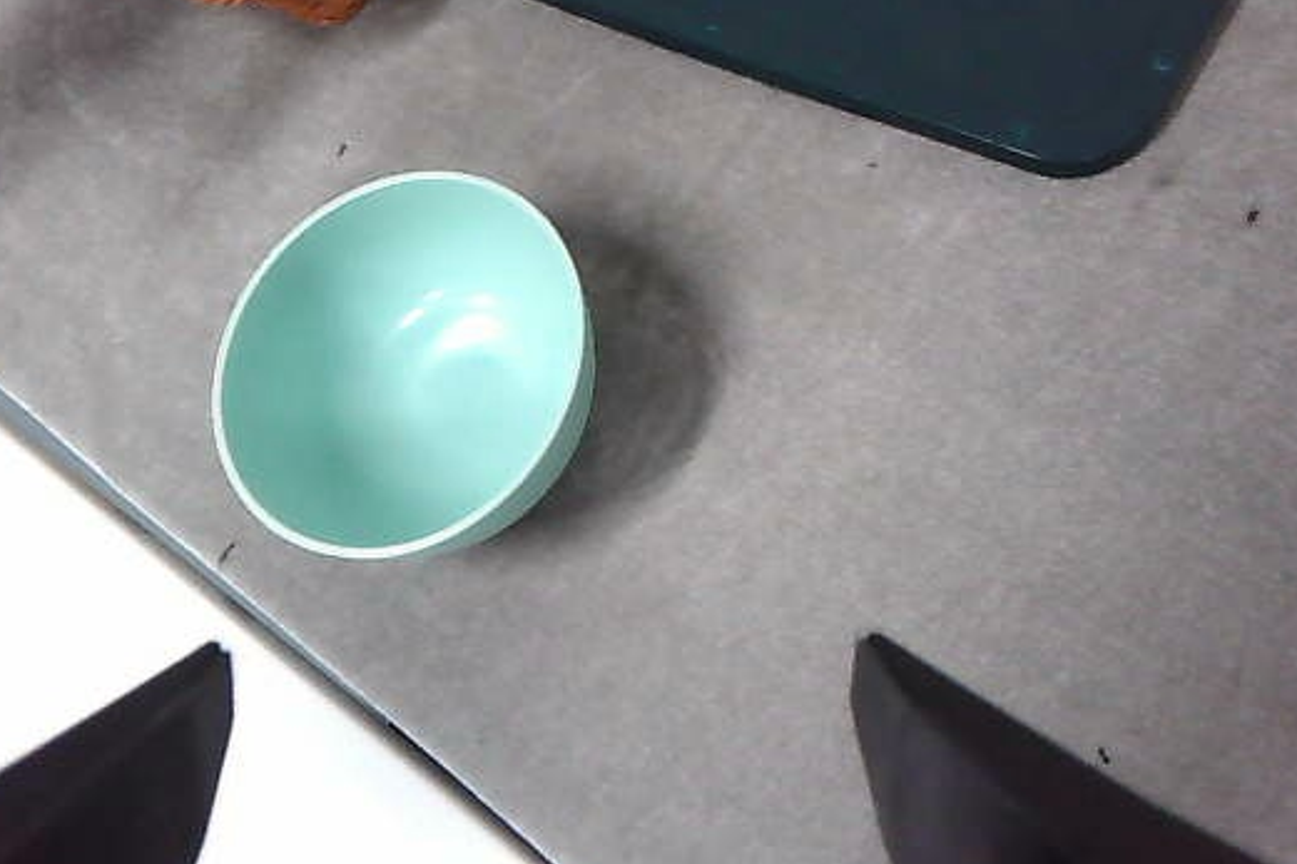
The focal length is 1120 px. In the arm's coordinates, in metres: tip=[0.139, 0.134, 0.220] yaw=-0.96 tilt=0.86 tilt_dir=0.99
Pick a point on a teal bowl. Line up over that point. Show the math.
Teal bowl: pixel (404, 382)
Where the gripper would land: (845, 804)
Offset right in the picture ≈ -0.130 m
Offset up in the picture ≈ 0.136 m
Picture right, in the arm's axes = (cos(yaw), sin(yaw)) = (cos(-0.96), sin(-0.96)) = (0.574, -0.819)
Picture up, in the arm's axes = (-sin(yaw), cos(yaw)) = (0.819, 0.574)
Move = offset right * picture right + offset up * picture up = -0.130 * (0.574, -0.819) + 0.136 * (0.819, 0.574) = (0.037, 0.185) m
Target = tip + move = (0.139, 0.134) + (0.037, 0.185) = (0.176, 0.319) m
Distance to move = sqrt(0.037^2 + 0.185^2) = 0.189 m
Lined up to begin with (within 0.02 m)? 0.189 >= 0.02, so no
